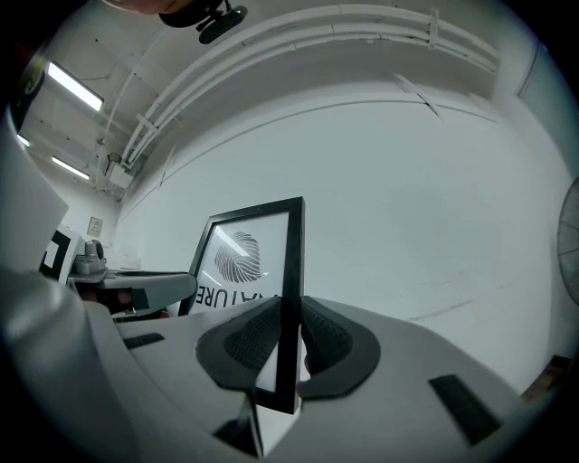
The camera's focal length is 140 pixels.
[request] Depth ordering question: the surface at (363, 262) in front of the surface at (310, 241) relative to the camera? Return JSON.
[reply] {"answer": true}
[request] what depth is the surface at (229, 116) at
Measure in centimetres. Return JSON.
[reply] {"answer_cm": 109.2}
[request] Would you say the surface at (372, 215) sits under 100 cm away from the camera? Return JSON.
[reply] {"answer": true}
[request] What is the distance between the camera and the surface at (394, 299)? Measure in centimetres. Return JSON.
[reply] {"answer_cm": 34.5}
